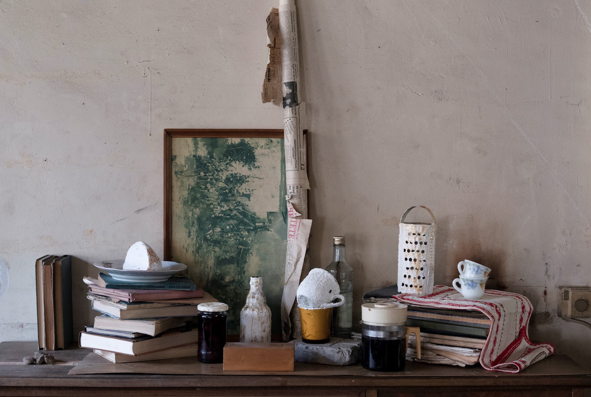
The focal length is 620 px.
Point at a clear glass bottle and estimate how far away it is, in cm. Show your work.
Position in the image: (345, 290)
Edges: (338, 236), (343, 337)
Size in pixels = sqrt((343 - 338)^2 + (337 - 236)^2) = 101 px
Physical size: about 26.6 cm
Depth = focal length * physical size / size in pixels = 620 * 26.6 / 101 = 163.3 cm
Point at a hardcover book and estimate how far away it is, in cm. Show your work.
Position in the image: (139, 343)
Edges: (80, 345), (196, 338)
Size in pixels = sqrt((196 - 80)^2 + (345 - 338)^2) = 116 px
Physical size: about 27.6 cm
Depth = focal length * physical size / size in pixels = 620 * 27.6 / 116 = 147.5 cm
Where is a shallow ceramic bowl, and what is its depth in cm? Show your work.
Position in the image: (140, 275)
Edges: (94, 264), (185, 269)
Size in pixels = sqrt((185 - 94)^2 + (269 - 264)^2) = 91 px
Physical size: about 22.4 cm
Depth = focal length * physical size / size in pixels = 620 * 22.4 / 91 = 152.6 cm
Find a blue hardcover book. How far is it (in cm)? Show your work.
Position in the image: (146, 284)
Edges: (99, 281), (194, 284)
Size in pixels = sqrt((194 - 99)^2 + (284 - 281)^2) = 95 px
Physical size: about 23.4 cm
Depth = focal length * physical size / size in pixels = 620 * 23.4 / 95 = 152.7 cm
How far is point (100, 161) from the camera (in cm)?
167.2
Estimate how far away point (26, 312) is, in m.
1.66
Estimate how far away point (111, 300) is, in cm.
148.4
